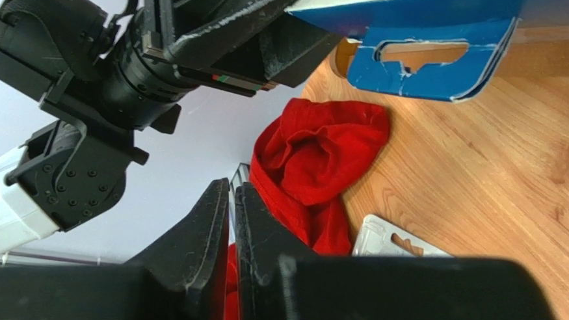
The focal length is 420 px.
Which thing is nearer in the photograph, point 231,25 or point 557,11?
point 557,11

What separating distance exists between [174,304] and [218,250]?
4.3 cm

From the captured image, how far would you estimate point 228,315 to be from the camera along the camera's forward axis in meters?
0.42

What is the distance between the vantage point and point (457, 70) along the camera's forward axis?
0.367ft

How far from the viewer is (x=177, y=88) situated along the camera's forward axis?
0.24 meters

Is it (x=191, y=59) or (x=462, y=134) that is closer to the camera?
(x=191, y=59)

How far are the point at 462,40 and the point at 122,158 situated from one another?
8.83 inches

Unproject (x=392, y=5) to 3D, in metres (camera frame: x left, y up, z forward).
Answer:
(-0.030, 0.043, 0.120)

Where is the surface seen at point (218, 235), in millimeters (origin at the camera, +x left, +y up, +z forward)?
(15, -17, 94)

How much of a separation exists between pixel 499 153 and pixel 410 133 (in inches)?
3.42

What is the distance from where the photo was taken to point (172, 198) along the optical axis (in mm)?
721

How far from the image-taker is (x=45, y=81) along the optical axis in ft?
0.81

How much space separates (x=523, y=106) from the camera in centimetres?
29.3

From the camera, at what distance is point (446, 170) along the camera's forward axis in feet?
1.10

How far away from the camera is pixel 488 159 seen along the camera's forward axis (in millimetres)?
308

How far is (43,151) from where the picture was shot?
0.29 metres

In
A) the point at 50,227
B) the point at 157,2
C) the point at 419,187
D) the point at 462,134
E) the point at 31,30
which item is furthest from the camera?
the point at 419,187

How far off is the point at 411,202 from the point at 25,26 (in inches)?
12.28

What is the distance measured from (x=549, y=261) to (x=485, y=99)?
0.12 m

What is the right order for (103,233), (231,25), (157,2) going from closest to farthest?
(231,25) < (157,2) < (103,233)

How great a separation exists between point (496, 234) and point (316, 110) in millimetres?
209

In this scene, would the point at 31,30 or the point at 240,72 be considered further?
the point at 31,30

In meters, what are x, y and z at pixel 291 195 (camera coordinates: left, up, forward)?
(-0.006, -0.037, 0.446)
